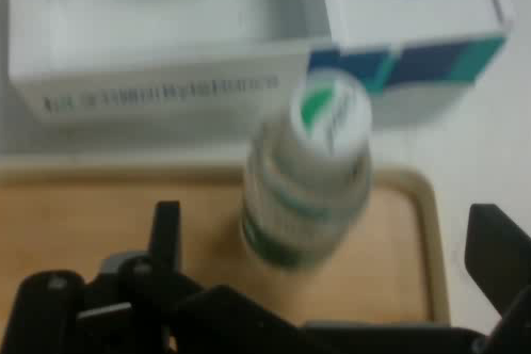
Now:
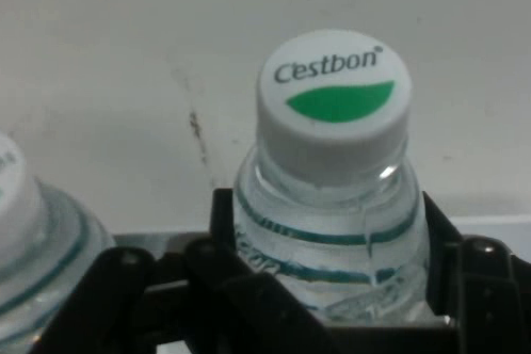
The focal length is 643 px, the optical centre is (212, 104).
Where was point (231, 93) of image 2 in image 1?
out of view
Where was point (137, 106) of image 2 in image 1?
out of view
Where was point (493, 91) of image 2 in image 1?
out of view
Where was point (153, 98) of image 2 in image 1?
out of view
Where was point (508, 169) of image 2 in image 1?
out of view
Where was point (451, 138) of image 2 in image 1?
out of view
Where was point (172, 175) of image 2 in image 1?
out of view
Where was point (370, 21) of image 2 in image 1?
out of view
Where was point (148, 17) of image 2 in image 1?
out of view
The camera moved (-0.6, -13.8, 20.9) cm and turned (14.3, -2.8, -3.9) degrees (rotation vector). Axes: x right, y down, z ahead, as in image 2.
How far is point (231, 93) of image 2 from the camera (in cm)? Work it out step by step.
Same point in image 1: out of view, so can't triangulate
Estimated depth: about 42.1 cm
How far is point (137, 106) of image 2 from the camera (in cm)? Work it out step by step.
Same point in image 1: out of view, so can't triangulate
Estimated depth: about 41.8 cm
